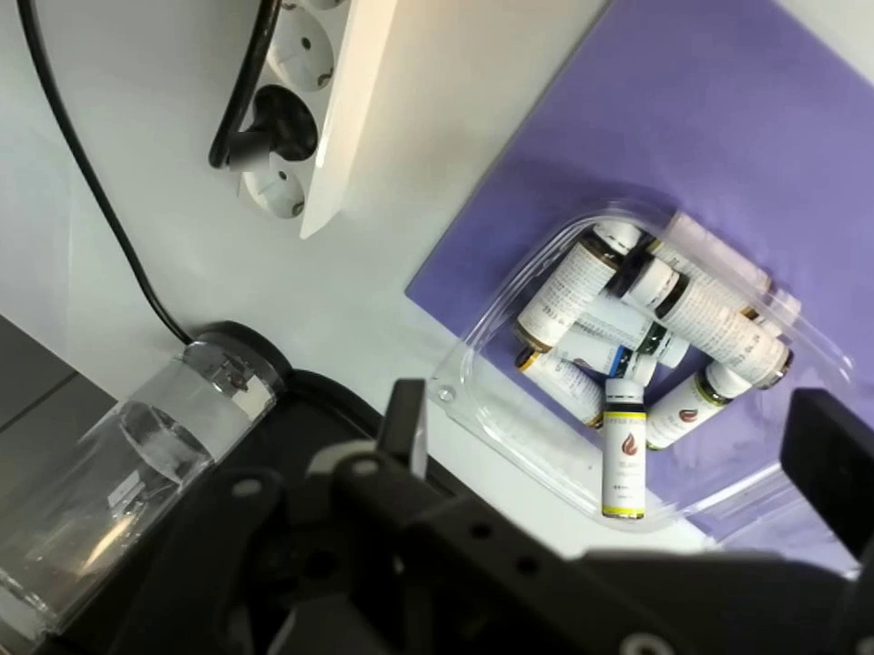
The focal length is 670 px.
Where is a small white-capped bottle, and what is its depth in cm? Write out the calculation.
Position in the image: (623, 430)
Edge pixels: (623, 517), (625, 379)
Span in pixels = sqrt((625 - 623)^2 + (517 - 379)^2) = 138 px
Physical span: about 7.7 cm
Depth = focal length * physical span / span in pixels = 670 * 7.7 / 138 = 37.4 cm
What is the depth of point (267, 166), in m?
0.37
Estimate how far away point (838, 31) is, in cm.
25.5
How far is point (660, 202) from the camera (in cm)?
32.7
